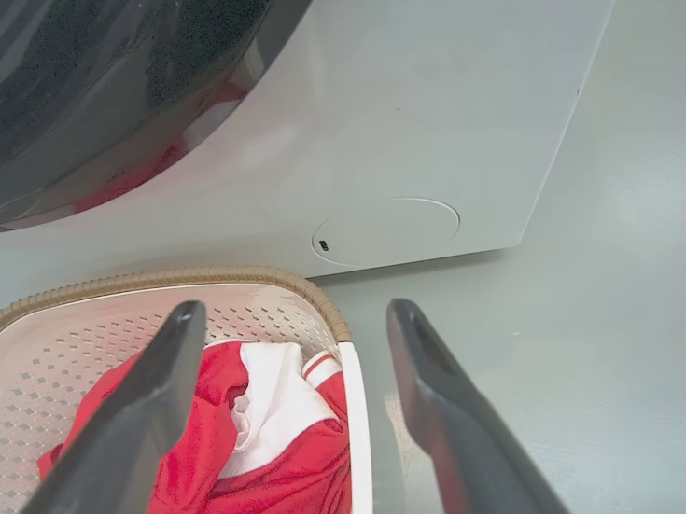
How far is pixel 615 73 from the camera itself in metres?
0.50

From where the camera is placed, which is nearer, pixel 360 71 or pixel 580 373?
pixel 360 71

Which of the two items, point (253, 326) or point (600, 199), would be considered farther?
point (600, 199)

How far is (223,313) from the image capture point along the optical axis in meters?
0.33

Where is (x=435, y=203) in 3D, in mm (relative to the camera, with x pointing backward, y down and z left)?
(-342, -38, -66)

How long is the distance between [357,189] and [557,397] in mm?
234

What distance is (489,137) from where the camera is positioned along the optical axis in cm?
28.7

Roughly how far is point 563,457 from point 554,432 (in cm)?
1.9

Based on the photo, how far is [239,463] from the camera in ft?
0.97

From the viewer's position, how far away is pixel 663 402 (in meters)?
0.35

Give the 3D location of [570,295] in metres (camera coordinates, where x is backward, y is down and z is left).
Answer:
(-0.406, 0.034, -0.197)

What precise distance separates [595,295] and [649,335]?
0.165 ft

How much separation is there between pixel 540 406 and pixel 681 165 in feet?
0.86

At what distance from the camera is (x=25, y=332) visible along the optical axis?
31.8 centimetres

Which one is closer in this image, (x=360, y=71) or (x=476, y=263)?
(x=360, y=71)

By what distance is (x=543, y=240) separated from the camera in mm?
434

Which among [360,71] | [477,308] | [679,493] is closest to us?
[360,71]

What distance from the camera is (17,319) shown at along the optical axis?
31.0 centimetres

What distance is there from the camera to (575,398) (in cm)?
36.6

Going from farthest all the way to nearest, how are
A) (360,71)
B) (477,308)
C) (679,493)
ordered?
(477,308), (679,493), (360,71)

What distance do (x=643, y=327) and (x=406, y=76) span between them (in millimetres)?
295

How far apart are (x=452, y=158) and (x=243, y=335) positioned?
0.641 ft

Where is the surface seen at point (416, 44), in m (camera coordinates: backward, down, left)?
(-0.225, -0.098, -0.034)
